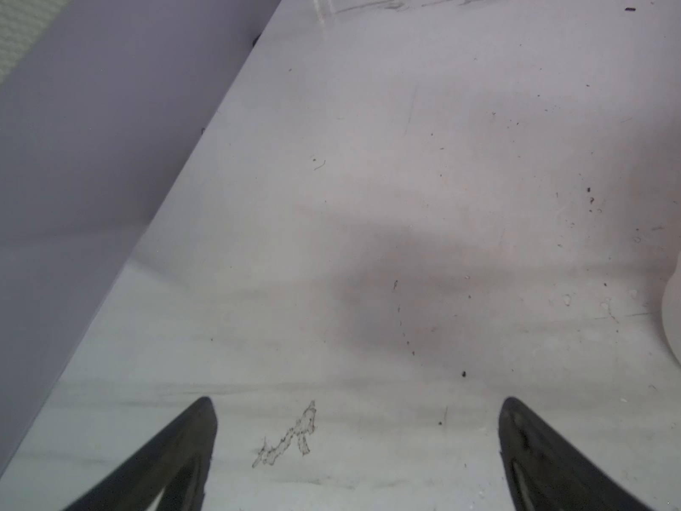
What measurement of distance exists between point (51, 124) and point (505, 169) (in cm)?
30.3

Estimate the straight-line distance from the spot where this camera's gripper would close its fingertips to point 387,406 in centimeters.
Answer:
7.9

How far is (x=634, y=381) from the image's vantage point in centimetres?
13.6

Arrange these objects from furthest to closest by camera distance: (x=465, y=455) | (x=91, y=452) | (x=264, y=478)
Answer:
(x=91, y=452) → (x=264, y=478) → (x=465, y=455)

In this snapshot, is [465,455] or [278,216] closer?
[465,455]

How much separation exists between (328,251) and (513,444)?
0.469 feet

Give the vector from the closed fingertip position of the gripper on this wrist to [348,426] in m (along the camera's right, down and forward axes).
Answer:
(-0.001, 0.042, 0.072)

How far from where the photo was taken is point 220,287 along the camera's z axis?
8.44 inches

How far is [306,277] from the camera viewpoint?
20.0cm

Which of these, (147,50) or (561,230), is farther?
(147,50)

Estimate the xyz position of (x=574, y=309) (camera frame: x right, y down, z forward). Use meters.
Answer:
(0.131, 0.028, 0.152)

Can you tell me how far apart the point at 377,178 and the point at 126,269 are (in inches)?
8.25

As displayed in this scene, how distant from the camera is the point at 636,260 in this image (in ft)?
0.490

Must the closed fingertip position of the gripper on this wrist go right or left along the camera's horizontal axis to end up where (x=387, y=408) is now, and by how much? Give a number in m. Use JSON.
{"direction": "right", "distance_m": 0.022}

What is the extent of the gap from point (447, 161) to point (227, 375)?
0.201m

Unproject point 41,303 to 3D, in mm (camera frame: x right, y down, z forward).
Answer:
(-222, 34, 231)

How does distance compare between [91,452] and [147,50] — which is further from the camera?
[147,50]

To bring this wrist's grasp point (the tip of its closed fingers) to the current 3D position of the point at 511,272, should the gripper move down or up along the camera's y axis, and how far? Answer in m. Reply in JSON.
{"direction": "up", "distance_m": 0.040}

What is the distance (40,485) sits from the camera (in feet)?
0.675

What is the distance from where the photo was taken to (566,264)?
159mm

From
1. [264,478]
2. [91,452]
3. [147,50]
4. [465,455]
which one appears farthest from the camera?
[147,50]

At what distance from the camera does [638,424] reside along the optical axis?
0.432 ft

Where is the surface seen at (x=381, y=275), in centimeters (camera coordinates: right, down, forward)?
(2.7, 1.2, 18.6)

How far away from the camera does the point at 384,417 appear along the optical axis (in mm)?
163

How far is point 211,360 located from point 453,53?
0.281 meters

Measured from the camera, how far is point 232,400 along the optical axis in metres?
0.189

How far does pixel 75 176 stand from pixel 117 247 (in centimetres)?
5.7
